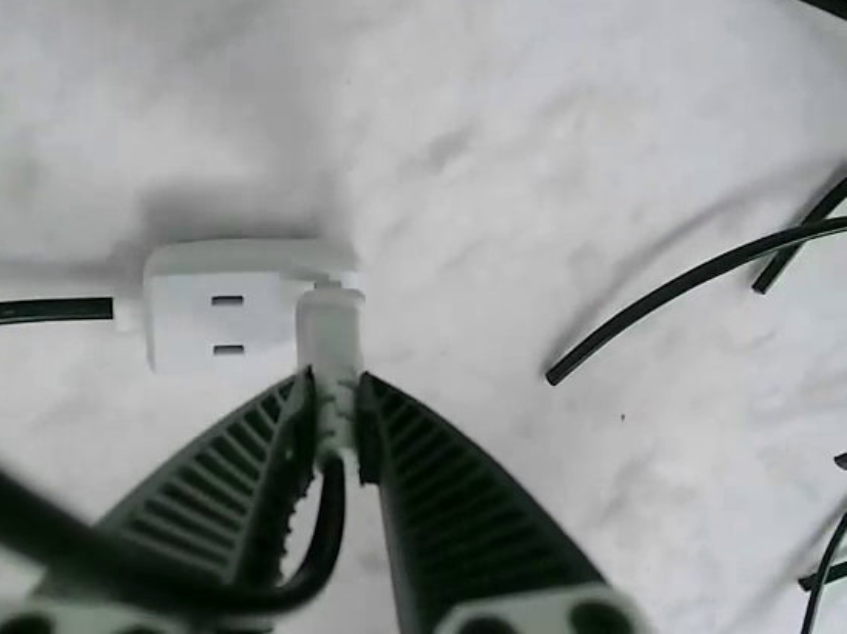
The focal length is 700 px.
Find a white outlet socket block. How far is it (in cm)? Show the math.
Location: (219, 298)
Endpoints: (244, 239), (254, 353)
Apparent size = sqrt((254 - 244)**2 + (353 - 239)**2) = 114 px
Real size ~ 2.9 cm
Distance from the camera = focal length * real size / apparent size = 700 * 2.9 / 114 = 17.8 cm
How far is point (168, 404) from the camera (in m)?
0.181
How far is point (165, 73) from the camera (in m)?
0.151
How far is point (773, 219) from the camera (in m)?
0.194
